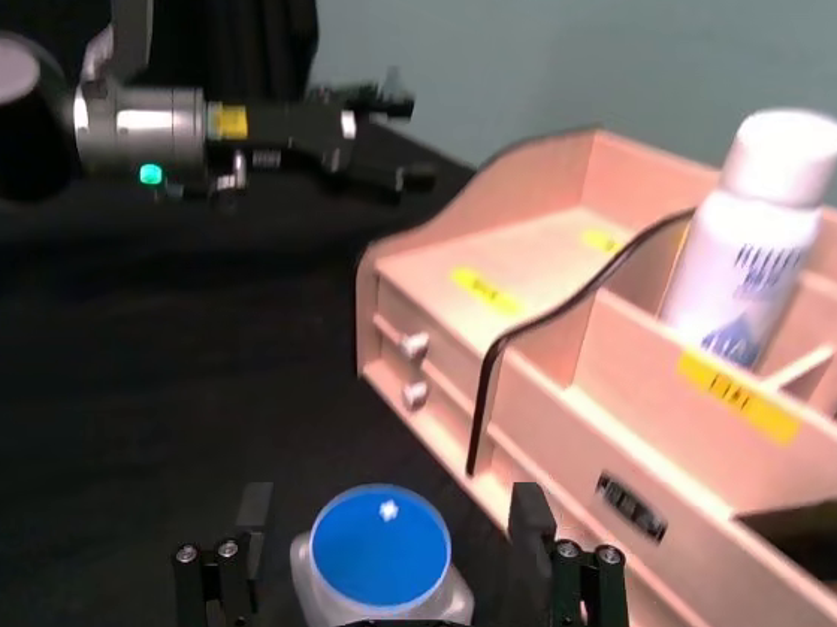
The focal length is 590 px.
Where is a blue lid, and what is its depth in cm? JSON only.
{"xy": [380, 547], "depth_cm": 22.2}
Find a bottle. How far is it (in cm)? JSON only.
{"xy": [752, 232], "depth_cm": 22.4}
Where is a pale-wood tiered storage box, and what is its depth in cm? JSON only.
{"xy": [725, 456], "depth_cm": 24.4}
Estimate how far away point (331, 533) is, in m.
0.226
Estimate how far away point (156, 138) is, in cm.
35.6
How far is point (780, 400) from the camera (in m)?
0.219
